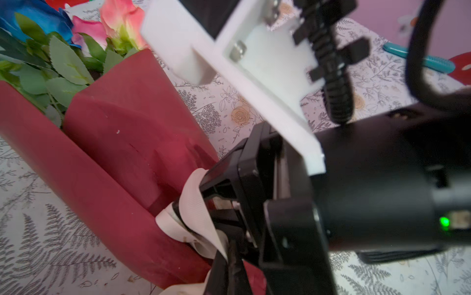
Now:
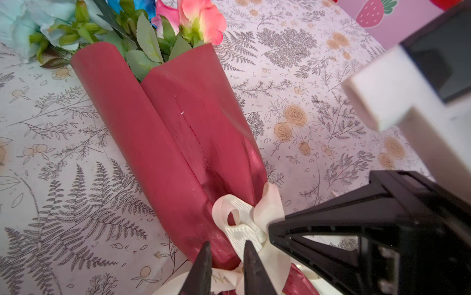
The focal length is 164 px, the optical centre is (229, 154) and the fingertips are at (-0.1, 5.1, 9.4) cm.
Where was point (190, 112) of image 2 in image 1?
[127, 129]
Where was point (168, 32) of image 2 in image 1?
[94, 48]
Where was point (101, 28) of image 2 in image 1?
[14, 63]
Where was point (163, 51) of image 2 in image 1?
[95, 70]
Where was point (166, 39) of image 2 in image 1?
[94, 56]
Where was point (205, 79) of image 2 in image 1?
[140, 87]
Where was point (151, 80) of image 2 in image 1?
[75, 108]
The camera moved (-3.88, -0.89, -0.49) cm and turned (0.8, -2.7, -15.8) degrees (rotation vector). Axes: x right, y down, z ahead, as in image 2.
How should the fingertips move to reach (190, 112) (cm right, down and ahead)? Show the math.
Same point in image 1: (127, 129)
Lens distortion: small
With the camera's turn undone = (127, 129) rotated by (-0.8, 2.7, 15.8) degrees = (148, 107)
Disparity in x = 148 − 190 = -42 px
Pixels from centre = 148 − 229 = -81 px
Depth = (focal length × move right − pixels from centre × move ahead) ÷ disparity = (164 × (-3.88) − (-81) × (-0.49)) ÷ (-42) = (-636.32 − 39.69) ÷ (-42) = -676.01 ÷ (-42) = 16.1 cm
Right of the camera ≈ -3.8 cm
Down from the camera ≈ -3.9 cm
From the fingertips = (right, down, depth) − fingertips = (-3.8, -3.9, 16.1) − (-0.1, 5.1, 9.4) = (-3.7, -9.0, 6.7) cm
If I closed now, would that point be between the fingertips? no
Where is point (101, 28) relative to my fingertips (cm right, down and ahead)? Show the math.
Same point in image 1: (14, 63)
Lens distortion: small
With the camera's turn undone = (14, 63) rotated by (-0.8, 2.7, 15.8) degrees = (65, 20)
Disparity in x = 65 − 101 = -36 px
Pixels from centre = 65 − 229 = -164 px
Depth = (focal length × move right − pixels from centre × move ahead) ÷ disparity = (164 × (-3.88) − (-164) × (-0.49)) ÷ (-36) = (-636.32 − 80.36) ÷ (-36) = -716.68 ÷ (-36) = 19.9 cm
Right of the camera ≈ -15.4 cm
Down from the camera ≈ -14.3 cm
From the fingertips = (right, down, depth) − fingertips = (-15.4, -14.3, 19.9) − (-0.1, 5.1, 9.4) = (-15.3, -19.4, 10.5) cm
If I closed now, would that point be between the fingertips? no
